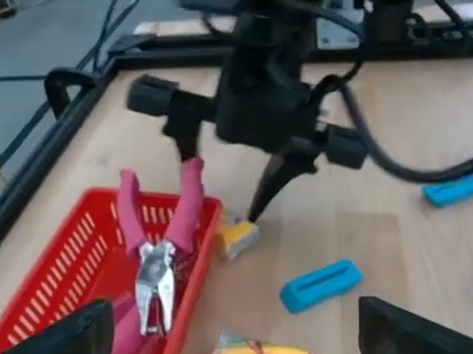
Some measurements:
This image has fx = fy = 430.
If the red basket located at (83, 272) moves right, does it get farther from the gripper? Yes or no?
No.

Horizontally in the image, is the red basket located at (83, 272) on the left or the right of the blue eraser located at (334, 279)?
Left.

